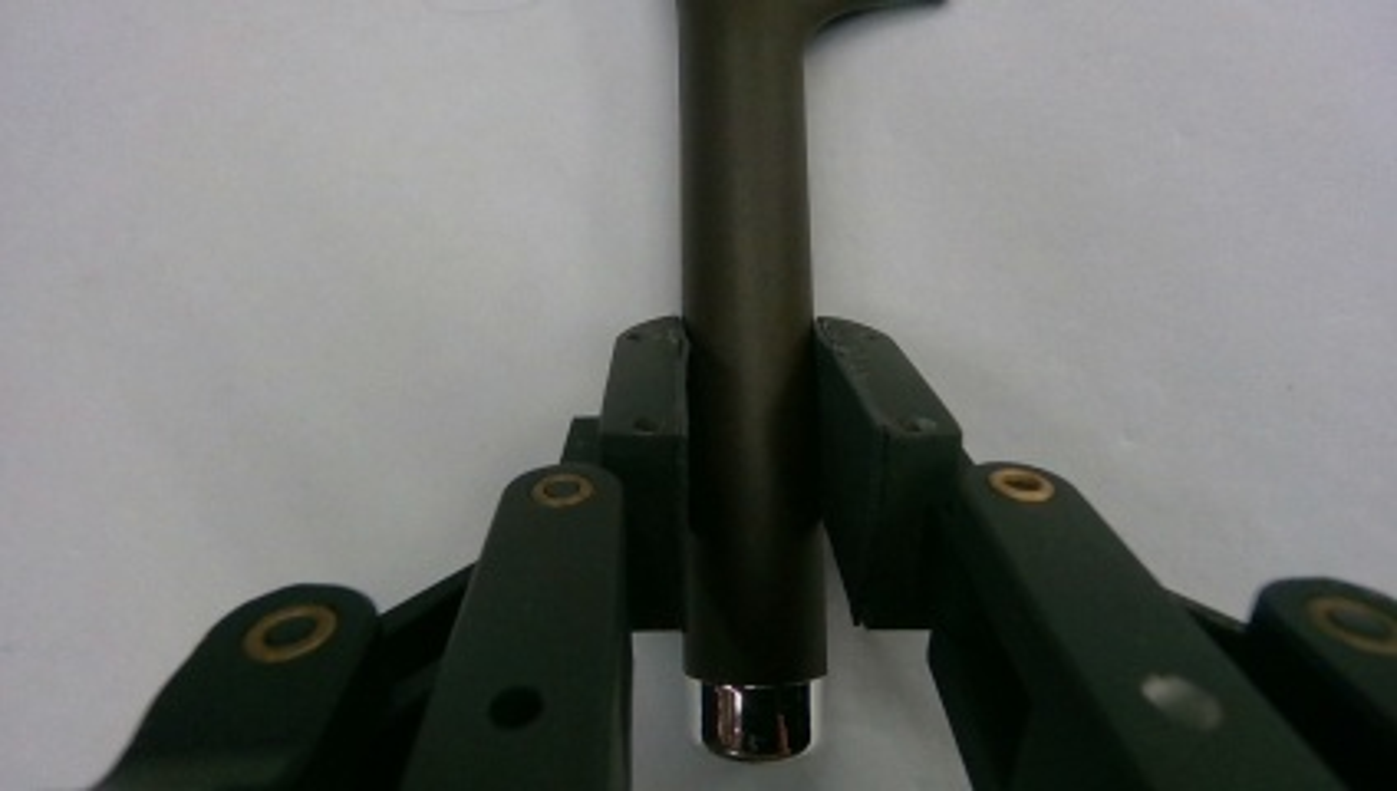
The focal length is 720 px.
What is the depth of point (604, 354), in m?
0.113
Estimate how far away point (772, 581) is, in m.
0.082
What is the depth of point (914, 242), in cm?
11.2
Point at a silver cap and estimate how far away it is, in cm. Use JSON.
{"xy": [752, 720], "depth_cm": 7.9}
